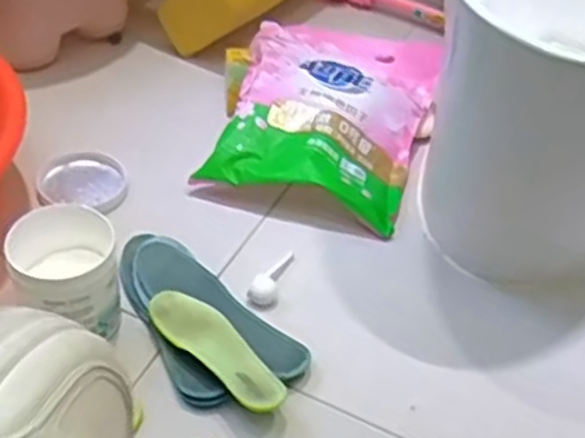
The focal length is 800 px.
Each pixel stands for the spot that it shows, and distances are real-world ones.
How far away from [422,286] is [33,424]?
31.88 inches

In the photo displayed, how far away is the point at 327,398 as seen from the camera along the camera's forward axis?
0.910 meters

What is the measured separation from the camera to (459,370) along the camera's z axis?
951 millimetres

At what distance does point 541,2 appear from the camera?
1051mm

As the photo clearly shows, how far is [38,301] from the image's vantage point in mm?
849

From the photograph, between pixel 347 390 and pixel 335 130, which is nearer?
pixel 347 390

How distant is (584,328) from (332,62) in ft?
1.852

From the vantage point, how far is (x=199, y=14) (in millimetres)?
1354

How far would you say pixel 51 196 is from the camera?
1119 millimetres

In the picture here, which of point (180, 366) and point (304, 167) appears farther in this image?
point (304, 167)

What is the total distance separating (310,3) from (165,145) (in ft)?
1.823

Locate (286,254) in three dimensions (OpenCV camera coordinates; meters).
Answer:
(-0.007, 0.048, 1.059)

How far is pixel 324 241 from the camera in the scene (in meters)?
1.085

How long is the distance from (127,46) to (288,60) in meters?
0.342

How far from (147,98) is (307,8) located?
47.9 cm

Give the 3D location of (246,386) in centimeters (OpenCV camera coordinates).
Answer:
(-4.9, 18.1, 86.8)

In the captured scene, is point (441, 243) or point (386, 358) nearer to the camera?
point (386, 358)

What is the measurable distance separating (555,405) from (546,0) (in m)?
0.523

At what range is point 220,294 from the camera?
38.81 inches

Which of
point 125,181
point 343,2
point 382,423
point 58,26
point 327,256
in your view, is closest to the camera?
point 382,423

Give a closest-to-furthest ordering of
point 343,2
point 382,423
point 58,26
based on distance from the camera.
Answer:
point 382,423 → point 58,26 → point 343,2

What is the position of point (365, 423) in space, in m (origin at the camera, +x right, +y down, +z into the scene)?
(0.082, 0.228, 0.893)

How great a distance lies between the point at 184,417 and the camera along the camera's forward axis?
88.7 cm
